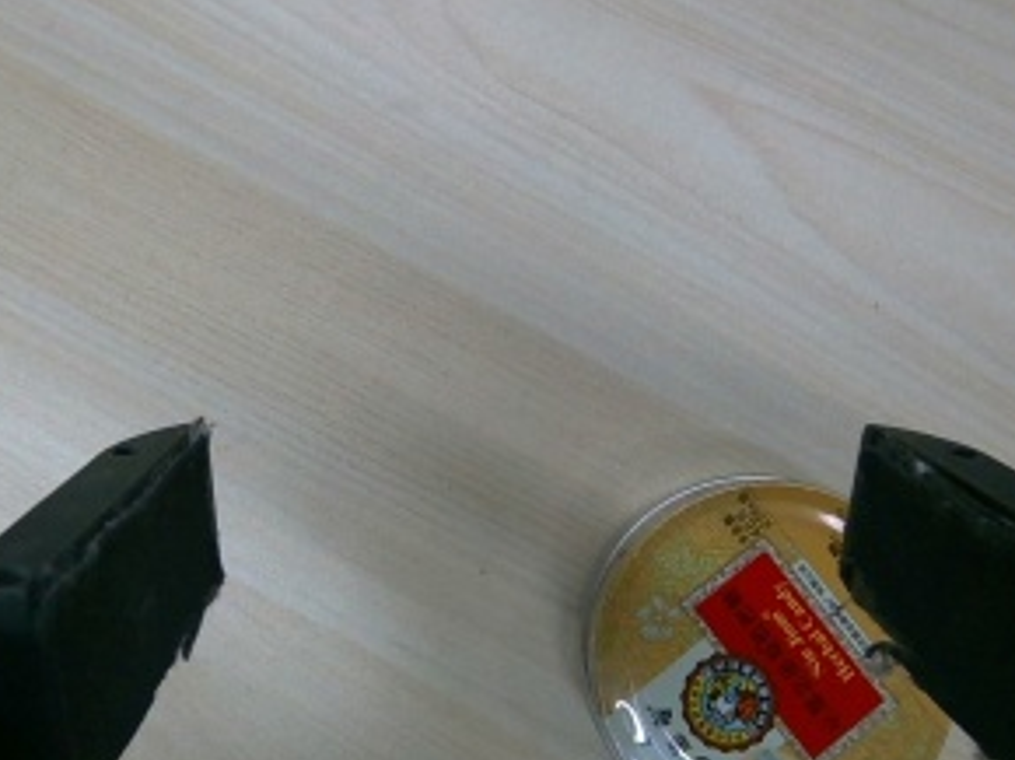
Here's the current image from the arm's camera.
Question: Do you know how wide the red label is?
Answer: about 0.014 m

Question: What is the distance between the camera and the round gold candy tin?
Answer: about 0.143 m

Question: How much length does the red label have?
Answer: about 0.036 m

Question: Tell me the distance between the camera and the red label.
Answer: about 0.145 m

